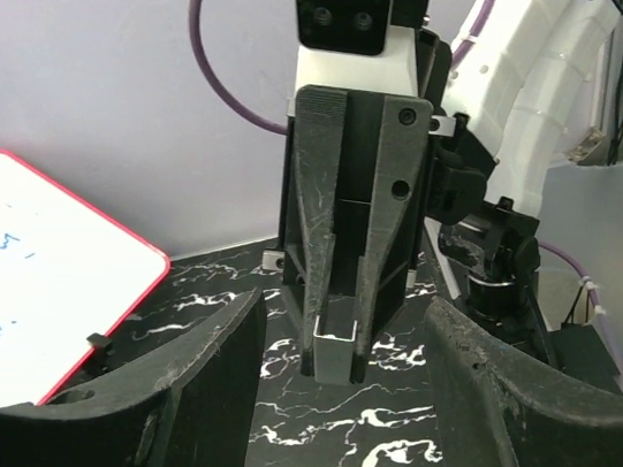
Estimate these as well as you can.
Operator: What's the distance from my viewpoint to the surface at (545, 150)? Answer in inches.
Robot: 16.9 inches
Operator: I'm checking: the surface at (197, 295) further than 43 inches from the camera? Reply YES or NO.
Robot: NO
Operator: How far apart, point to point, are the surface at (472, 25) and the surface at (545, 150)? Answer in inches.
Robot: 5.2 inches
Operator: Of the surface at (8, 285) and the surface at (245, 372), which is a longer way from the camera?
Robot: the surface at (8, 285)
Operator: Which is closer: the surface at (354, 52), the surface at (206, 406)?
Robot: the surface at (206, 406)
